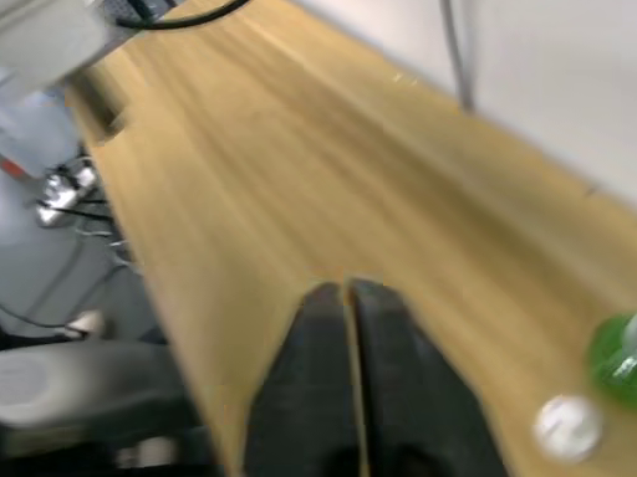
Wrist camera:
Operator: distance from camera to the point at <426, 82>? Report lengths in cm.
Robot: 42.5 cm, roughly.
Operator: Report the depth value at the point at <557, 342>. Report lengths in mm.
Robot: The point at <557, 342> sits about 272 mm away.
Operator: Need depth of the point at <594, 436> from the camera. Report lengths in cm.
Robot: Depth: 23.7 cm.
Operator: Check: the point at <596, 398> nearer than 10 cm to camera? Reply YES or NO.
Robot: NO
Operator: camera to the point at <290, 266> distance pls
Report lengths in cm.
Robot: About 35.8 cm from the camera.
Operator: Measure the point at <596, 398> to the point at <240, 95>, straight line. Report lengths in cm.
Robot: That's roughly 40.2 cm.
